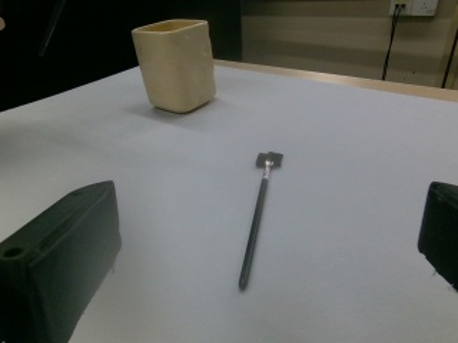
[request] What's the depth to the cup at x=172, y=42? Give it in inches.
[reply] 15.0 inches from the camera.
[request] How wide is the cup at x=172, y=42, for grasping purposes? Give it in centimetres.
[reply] Looks like 9.8 centimetres.
